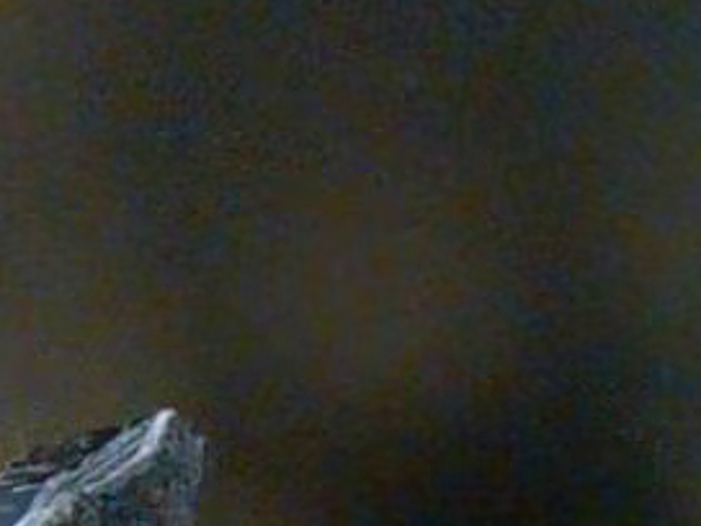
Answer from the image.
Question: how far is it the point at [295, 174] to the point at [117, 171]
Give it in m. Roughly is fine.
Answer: Estimated: 0.04 metres.

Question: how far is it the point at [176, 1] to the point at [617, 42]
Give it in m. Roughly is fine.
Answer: Estimated: 0.11 metres.

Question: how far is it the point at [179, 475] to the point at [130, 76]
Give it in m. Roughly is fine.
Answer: Estimated: 0.16 metres.

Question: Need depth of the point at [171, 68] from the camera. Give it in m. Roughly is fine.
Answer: Somewhere near 0.25 metres.

